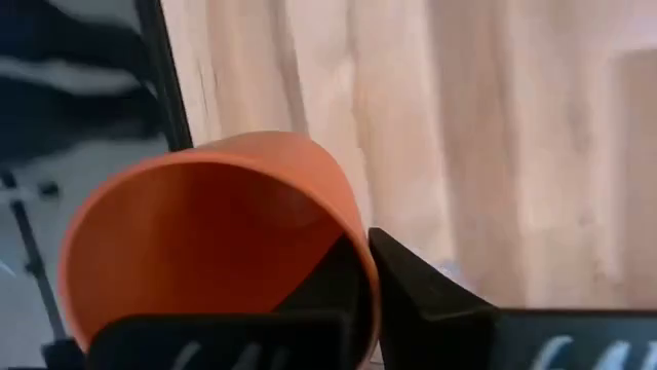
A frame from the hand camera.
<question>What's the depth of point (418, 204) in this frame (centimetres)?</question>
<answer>~22.8 centimetres.</answer>
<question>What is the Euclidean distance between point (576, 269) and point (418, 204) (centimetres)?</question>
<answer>~10.7 centimetres.</answer>
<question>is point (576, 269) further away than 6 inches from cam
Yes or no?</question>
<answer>Yes.</answer>
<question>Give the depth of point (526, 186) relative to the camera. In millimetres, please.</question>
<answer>~211 millimetres.</answer>
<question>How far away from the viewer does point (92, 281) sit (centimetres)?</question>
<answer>~9.5 centimetres.</answer>
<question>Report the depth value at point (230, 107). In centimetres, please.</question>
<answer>~25.2 centimetres.</answer>
